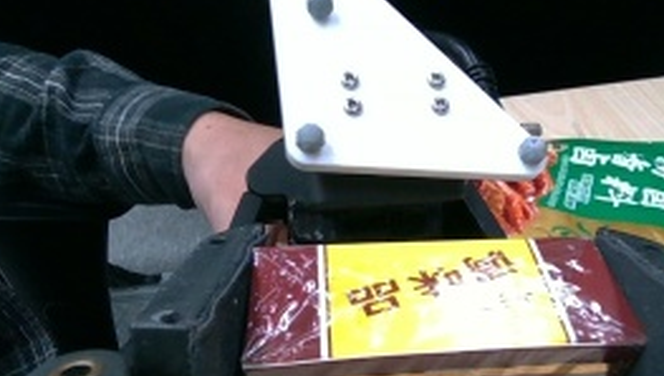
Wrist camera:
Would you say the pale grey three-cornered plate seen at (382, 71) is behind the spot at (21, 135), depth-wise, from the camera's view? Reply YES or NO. NO
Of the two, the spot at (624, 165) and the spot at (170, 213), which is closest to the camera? the spot at (624, 165)
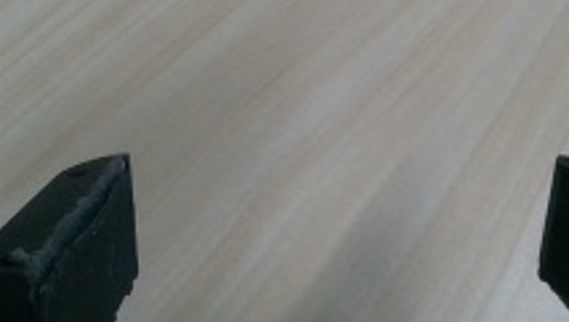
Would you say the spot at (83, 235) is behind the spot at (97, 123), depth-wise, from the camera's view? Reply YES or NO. NO
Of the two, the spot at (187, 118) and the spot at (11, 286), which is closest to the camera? the spot at (11, 286)
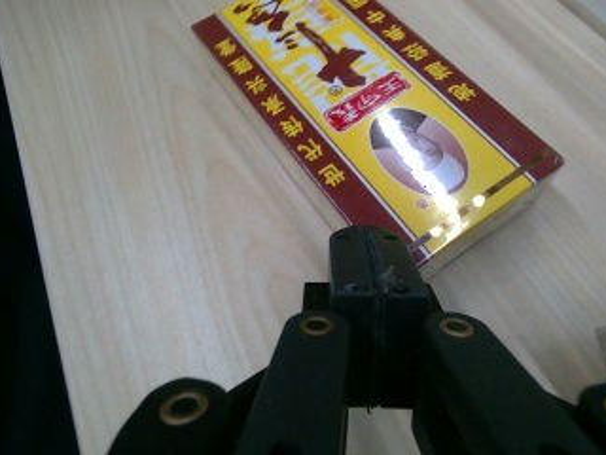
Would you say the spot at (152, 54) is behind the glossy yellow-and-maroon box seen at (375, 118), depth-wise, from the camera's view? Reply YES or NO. YES
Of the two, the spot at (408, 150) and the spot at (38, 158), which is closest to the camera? the spot at (408, 150)
